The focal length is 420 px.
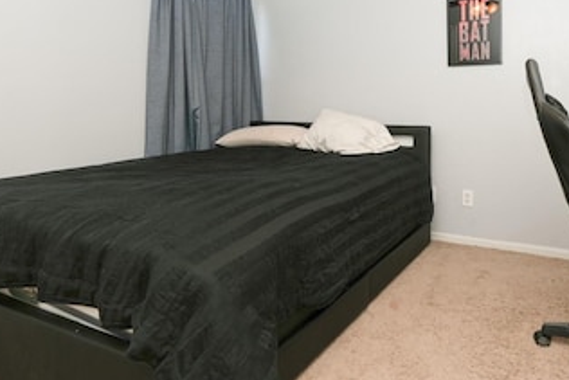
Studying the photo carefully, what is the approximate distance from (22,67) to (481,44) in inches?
109

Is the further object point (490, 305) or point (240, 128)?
point (240, 128)

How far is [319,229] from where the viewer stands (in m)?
1.71

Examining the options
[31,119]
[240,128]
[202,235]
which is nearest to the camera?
[202,235]

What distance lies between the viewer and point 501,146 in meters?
2.75

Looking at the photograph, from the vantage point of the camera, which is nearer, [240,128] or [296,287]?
[296,287]

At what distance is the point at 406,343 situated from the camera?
1.94 metres

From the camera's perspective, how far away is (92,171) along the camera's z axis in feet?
8.16

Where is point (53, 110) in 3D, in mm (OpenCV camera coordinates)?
(-1261, -487, 2697)

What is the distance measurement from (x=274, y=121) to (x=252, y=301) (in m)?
2.72

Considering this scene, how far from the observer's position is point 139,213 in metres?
1.62

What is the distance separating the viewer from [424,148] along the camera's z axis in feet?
9.78

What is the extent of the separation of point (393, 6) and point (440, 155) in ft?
4.03

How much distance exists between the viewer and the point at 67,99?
274 cm

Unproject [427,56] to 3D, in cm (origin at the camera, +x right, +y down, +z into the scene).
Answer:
(109, -101, 294)

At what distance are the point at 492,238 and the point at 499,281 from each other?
61 centimetres

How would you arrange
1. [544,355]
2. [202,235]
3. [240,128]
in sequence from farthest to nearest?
[240,128] → [544,355] → [202,235]

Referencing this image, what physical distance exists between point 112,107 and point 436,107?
222 centimetres

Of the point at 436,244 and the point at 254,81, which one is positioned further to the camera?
the point at 254,81

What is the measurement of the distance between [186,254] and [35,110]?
70.3 inches

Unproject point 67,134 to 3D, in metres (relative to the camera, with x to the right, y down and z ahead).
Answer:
(-1.21, -0.37, 2.78)

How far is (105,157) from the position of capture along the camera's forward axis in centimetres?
301

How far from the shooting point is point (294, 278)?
1.56 metres
